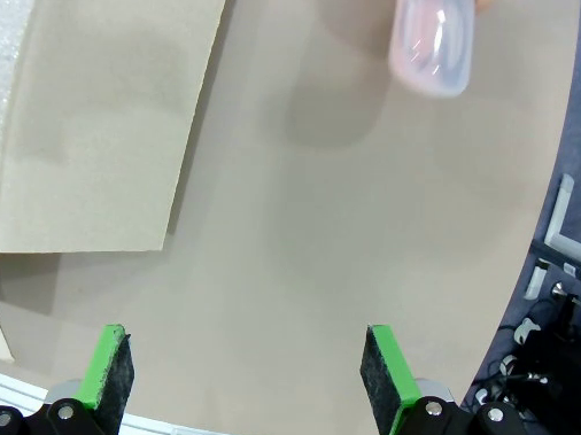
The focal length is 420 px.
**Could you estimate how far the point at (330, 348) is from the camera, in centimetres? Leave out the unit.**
36.3

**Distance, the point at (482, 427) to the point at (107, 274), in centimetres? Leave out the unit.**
31.2

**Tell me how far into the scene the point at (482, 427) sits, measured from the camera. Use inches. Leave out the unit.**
3.3

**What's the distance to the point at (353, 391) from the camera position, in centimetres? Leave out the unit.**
37.9

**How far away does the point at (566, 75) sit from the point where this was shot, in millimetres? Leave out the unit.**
333

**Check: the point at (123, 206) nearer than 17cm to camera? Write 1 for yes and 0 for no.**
0

